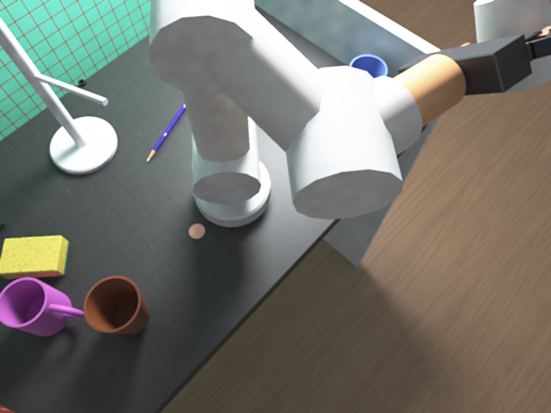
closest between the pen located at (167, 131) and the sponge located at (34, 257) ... sponge
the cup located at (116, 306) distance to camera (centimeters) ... 64.8
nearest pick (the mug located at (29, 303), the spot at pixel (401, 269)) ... mug located at (29, 303)
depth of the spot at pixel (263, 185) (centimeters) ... 70.6
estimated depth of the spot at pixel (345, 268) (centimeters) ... 159.2
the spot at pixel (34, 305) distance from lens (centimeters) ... 65.9
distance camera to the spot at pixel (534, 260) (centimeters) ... 159.8
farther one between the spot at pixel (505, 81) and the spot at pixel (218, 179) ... spot at pixel (218, 179)
